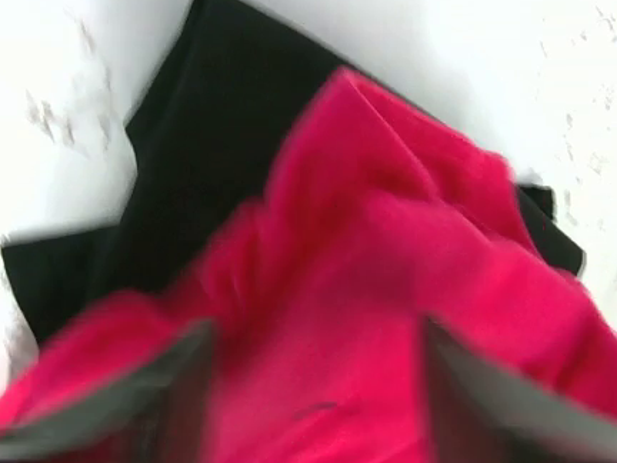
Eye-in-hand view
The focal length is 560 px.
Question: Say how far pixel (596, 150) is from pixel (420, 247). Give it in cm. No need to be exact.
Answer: 20 cm

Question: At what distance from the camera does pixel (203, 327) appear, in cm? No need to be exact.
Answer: 13 cm

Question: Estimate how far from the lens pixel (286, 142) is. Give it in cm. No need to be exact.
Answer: 22 cm

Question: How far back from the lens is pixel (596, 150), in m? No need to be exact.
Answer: 0.30 m

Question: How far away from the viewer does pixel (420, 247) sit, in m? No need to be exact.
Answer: 0.16 m

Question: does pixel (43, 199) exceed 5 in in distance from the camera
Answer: Yes

